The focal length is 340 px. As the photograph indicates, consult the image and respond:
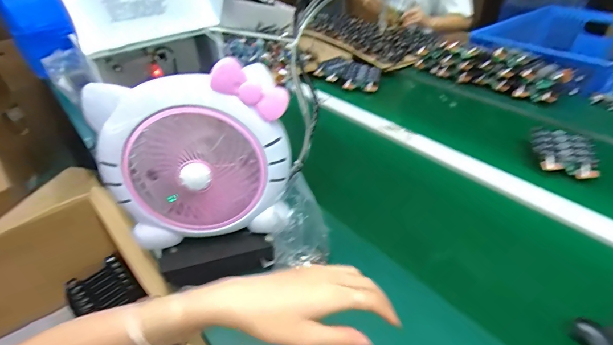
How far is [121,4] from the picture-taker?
0.599 metres

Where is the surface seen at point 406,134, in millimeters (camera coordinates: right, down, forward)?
(257, -97, 874)

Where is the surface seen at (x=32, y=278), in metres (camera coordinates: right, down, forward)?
(-0.585, 0.226, 0.724)

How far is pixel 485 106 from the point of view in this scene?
1100 mm

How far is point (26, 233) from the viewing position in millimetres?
690

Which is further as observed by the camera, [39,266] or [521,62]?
[521,62]

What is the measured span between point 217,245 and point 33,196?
53.14 inches

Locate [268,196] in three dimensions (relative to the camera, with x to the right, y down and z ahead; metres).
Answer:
(-0.057, 0.036, 0.500)

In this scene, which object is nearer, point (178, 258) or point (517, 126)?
point (178, 258)

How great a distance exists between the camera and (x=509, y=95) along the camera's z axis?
1025mm

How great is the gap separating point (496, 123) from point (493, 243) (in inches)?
19.68

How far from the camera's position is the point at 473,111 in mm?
1163

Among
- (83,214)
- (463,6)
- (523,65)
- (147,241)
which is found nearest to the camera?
(147,241)

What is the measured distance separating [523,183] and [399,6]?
1.135m

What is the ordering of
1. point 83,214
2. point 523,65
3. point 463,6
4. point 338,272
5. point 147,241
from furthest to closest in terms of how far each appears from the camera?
point 463,6 > point 523,65 > point 83,214 > point 147,241 > point 338,272

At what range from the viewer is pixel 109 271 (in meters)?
0.787

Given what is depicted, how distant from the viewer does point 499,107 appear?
3.478 feet

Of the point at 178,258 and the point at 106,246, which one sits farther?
the point at 106,246

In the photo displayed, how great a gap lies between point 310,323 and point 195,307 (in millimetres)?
105

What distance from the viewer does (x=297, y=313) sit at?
0.950 ft

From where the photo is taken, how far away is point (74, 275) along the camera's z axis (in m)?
0.763

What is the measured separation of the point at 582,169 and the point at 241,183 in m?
0.711

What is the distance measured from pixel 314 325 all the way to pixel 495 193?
0.659 metres
